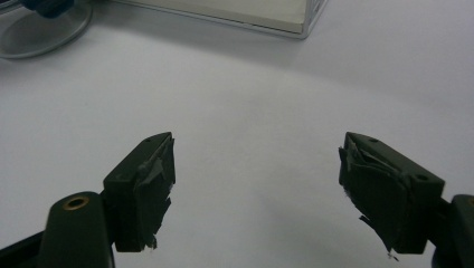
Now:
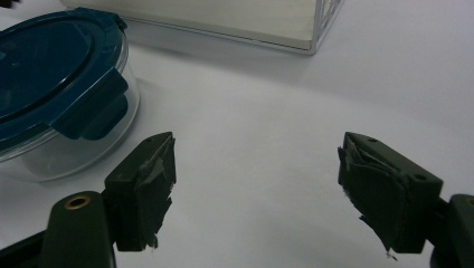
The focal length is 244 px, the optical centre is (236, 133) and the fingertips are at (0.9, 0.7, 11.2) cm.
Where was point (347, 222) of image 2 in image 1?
[345, 214]
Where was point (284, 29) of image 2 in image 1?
[275, 12]
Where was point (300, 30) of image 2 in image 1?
[291, 13]
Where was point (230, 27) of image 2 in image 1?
[220, 9]
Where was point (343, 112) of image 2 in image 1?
[337, 98]
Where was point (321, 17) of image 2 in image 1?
[313, 0]
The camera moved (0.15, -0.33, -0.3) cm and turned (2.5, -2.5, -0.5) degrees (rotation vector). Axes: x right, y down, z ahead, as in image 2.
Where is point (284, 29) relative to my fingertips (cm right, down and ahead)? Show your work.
In image 1: (275, 12)
Lens distortion: small
Without the rotation = (275, 12) rotated by (-2.5, 2.5, 0.5) degrees = (286, 24)
Disparity in y = 24 - 29 = -5 px, too small to triangulate
Depth by eye ≈ 23.7 cm
Right of the camera = (x - centre x) × depth / focal length = (284 - 236) × 23.7 / 244 = 4.7 cm
Down from the camera = (y - centre y) × depth / focal length = (29 - 133) × 23.7 / 244 = -10.1 cm
From the fingertips = (right, down, depth) - fingertips = (4.7, -10.1, 23.7) - (0.9, 0.7, 11.2) = (3.8, -10.8, 12.5) cm
Would the fingertips close on that exact spot? no
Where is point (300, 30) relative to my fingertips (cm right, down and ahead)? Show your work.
In image 1: (291, 13)
Lens distortion: small
Without the rotation = (291, 13) rotated by (-2.5, 2.5, 0.5) degrees = (302, 25)
Disparity in y = 25 - 30 = -5 px, too small to triangulate
Depth by eye ≈ 23.2 cm
Right of the camera = (x - centre x) × depth / focal length = (300 - 236) × 23.2 / 244 = 6.1 cm
Down from the camera = (y - centre y) × depth / focal length = (30 - 133) × 23.2 / 244 = -9.8 cm
From the fingertips = (right, down, depth) - fingertips = (6.1, -9.8, 23.2) - (0.9, 0.7, 11.2) = (5.2, -10.5, 12.0) cm
Would the fingertips close on that exact spot? no
